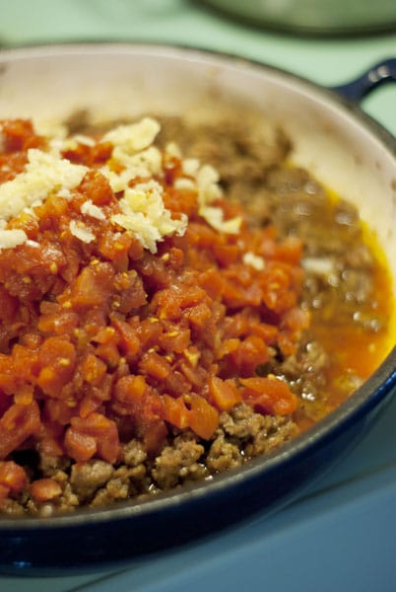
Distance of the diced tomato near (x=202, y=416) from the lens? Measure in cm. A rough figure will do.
41

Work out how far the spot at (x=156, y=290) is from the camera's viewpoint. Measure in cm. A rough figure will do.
43

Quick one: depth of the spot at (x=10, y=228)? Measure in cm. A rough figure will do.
42

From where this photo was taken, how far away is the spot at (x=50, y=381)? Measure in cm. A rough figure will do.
40

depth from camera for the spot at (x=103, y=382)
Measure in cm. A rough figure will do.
40

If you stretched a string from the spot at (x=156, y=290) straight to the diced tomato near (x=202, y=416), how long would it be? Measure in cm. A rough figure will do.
5

